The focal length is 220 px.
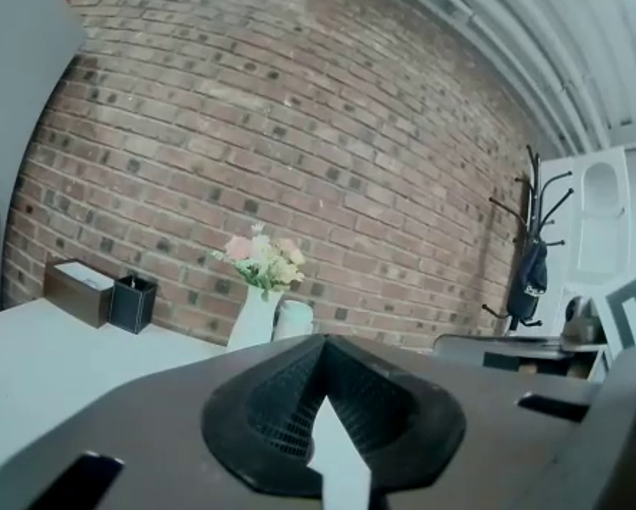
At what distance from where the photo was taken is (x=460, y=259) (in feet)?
2.711

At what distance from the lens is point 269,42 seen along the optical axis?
50.7 cm

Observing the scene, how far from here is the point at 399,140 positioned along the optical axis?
0.681 m

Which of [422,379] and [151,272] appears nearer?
[422,379]

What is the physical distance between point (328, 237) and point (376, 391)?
57.8 cm

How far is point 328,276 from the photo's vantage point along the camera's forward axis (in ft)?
2.161

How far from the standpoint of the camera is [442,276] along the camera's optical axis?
0.803 m

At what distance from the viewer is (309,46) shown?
21.48 inches

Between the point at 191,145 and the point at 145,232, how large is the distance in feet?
0.878

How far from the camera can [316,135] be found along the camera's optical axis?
1.956 ft

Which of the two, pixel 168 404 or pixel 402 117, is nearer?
pixel 168 404

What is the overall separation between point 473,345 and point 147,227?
0.687m

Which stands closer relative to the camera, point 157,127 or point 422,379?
point 422,379

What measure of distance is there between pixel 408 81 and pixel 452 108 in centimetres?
26.1

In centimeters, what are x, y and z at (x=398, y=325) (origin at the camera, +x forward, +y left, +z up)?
(76.1, -29.3, -26.3)

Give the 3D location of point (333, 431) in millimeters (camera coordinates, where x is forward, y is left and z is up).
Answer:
(390, -32, -369)

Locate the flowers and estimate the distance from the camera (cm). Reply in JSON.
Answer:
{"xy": [262, 260], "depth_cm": 37.8}

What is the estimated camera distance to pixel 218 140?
51.9cm
